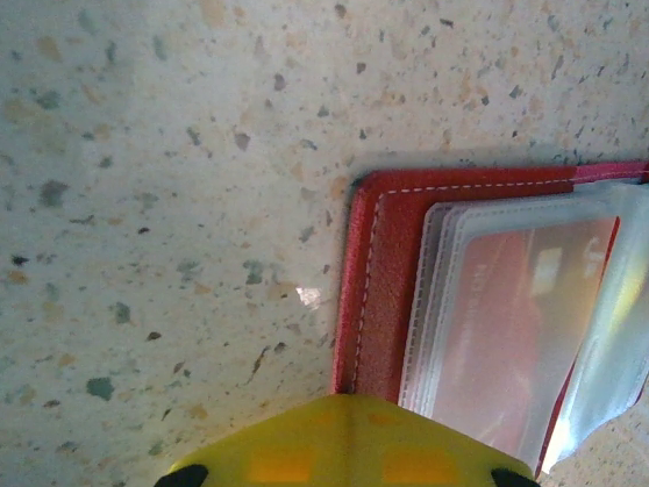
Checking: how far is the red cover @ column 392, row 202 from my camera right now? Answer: Approx. 0.079 m.
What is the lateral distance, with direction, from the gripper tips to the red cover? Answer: Right 0.007 m.
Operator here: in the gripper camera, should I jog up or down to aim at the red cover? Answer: Up.
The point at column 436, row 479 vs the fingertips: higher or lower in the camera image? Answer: Lower.
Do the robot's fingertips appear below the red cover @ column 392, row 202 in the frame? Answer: Yes.
